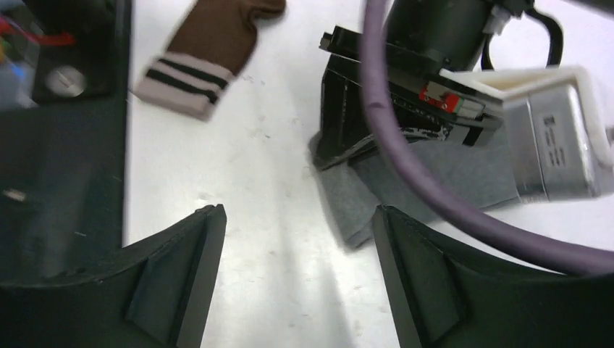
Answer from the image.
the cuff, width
around 2.8in
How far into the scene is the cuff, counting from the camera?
around 11.2in
